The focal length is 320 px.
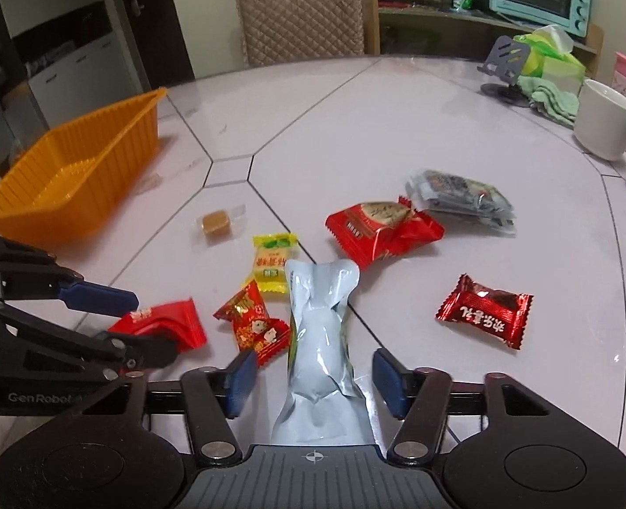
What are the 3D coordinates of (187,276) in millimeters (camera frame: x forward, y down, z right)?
(230, 15, -93)

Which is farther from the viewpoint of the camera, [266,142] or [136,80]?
[136,80]

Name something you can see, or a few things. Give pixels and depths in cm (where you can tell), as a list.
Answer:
- phone stand (506, 71): 35.7 cm
- white mug (605, 119)
- orange basket (73, 179)
- dark red candy (484, 311): 17.1 cm
- silver pouch (322, 337): 13.8 cm
- green cloth (550, 95): 33.5 cm

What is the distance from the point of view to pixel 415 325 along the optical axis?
186 mm

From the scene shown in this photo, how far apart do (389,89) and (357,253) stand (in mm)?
330

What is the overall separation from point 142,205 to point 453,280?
0.951 ft

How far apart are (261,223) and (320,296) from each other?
12.0cm

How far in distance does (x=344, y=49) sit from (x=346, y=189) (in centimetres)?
99.3

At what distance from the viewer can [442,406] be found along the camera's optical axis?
0.07m

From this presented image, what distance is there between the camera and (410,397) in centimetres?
9.1

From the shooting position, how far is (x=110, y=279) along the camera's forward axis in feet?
0.78

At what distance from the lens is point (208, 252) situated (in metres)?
0.24

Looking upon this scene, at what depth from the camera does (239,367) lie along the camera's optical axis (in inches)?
4.14

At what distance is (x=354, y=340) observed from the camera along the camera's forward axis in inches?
7.25

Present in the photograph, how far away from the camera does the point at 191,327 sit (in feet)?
0.59

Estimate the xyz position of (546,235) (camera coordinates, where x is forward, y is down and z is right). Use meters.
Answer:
(0.219, -0.019, 0.190)

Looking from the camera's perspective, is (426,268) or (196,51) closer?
(426,268)

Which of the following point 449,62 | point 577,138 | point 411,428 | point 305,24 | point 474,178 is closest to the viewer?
point 411,428
